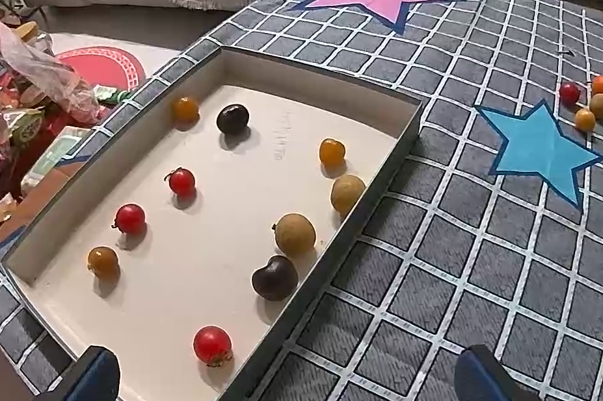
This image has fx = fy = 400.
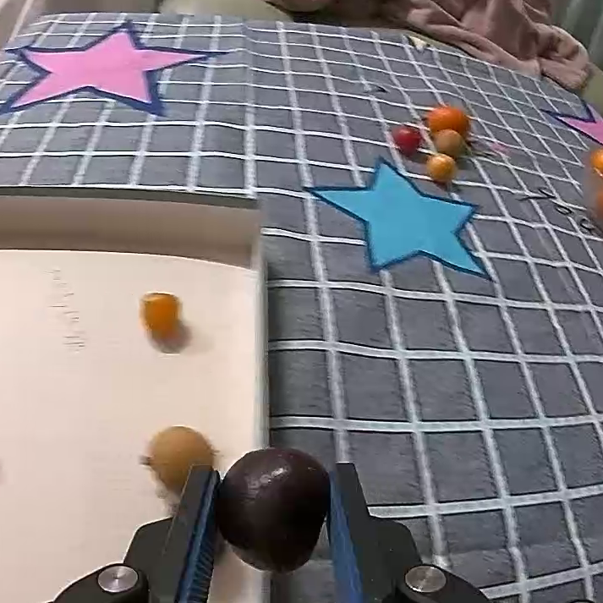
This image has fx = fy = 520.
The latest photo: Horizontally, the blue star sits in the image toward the right.
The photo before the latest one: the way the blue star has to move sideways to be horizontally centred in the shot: left.
